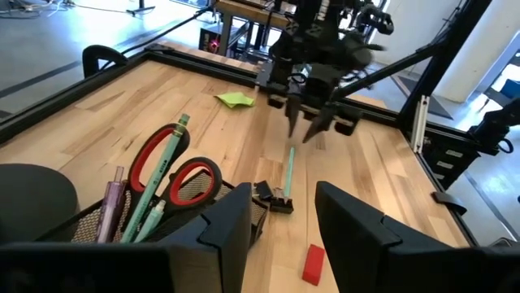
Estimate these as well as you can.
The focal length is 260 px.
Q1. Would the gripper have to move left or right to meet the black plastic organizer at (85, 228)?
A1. left

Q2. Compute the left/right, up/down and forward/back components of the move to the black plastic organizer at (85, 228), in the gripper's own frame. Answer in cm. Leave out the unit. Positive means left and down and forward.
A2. 15.4, 7.8, 8.0

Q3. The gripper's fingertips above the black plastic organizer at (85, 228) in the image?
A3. Yes

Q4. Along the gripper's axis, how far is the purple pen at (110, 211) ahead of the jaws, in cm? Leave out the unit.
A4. 8.2

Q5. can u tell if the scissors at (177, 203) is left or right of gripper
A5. left

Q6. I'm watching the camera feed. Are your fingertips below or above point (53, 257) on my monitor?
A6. Above

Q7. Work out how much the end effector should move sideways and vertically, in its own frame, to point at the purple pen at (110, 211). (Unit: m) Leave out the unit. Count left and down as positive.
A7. 0.130, 0.062

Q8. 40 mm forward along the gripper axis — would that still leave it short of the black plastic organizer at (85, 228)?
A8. Yes

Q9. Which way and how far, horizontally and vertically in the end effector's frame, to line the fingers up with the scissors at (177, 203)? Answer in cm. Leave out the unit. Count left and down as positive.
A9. 7.9, 6.0

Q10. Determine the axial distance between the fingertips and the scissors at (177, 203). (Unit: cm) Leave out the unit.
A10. 9.0

